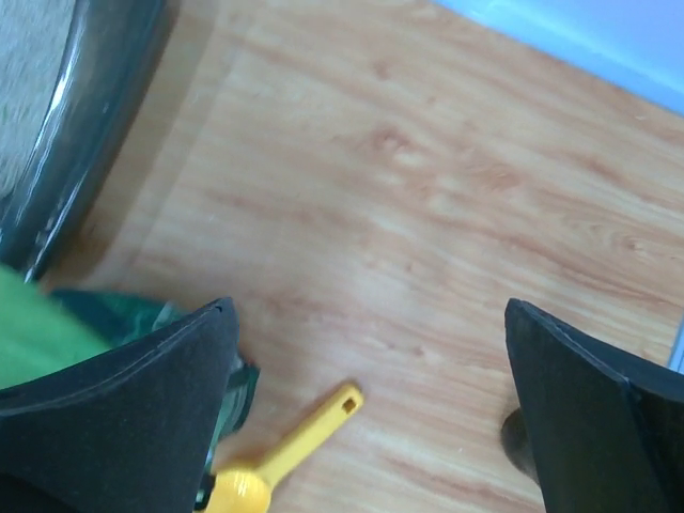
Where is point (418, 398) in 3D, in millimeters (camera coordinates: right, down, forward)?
(77, 141, 453)

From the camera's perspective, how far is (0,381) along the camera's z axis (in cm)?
27.3

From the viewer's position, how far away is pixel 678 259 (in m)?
0.472

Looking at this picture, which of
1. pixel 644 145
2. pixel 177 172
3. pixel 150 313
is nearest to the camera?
pixel 150 313

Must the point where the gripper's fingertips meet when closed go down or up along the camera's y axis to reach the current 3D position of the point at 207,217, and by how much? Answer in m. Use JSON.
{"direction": "up", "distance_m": 0.054}

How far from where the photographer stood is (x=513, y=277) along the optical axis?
46.0 cm

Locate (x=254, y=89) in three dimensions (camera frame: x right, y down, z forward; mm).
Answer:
(-83, -161, 444)

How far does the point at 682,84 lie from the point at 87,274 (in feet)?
2.109

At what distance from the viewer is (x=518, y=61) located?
46.1cm

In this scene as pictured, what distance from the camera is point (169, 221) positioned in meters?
0.439

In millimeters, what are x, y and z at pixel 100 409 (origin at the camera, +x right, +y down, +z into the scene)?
(-39, 25, 76)

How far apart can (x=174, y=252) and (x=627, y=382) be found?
41.7 cm

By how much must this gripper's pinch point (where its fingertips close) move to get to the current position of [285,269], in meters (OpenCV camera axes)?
(-0.057, -0.004, 0.296)

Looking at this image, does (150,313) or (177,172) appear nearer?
(150,313)

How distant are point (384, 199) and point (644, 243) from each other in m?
0.287

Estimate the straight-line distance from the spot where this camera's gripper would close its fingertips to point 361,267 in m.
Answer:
0.301

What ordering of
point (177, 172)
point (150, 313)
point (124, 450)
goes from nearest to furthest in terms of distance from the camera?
1. point (124, 450)
2. point (150, 313)
3. point (177, 172)

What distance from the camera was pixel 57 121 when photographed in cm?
34.7

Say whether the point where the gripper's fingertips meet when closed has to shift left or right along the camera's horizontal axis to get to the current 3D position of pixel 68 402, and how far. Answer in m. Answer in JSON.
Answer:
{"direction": "left", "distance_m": 0.044}

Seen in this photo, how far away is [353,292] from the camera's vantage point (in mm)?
449

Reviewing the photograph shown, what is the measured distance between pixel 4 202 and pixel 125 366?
0.427 m

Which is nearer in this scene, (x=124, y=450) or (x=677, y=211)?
(x=124, y=450)

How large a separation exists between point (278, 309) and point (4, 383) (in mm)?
217

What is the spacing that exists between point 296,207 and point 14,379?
254mm

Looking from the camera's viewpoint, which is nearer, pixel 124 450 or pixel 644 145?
pixel 124 450

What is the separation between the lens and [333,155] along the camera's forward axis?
1.473 ft

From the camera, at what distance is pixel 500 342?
459 millimetres
